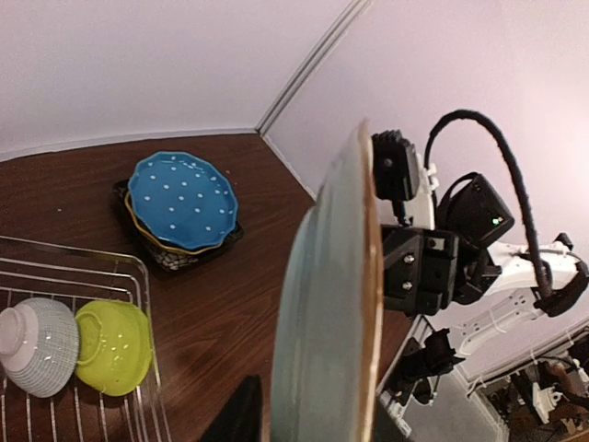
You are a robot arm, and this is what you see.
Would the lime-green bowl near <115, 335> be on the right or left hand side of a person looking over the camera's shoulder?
left
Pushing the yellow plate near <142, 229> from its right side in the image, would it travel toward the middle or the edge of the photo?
the edge
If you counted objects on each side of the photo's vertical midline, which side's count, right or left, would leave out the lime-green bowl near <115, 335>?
right
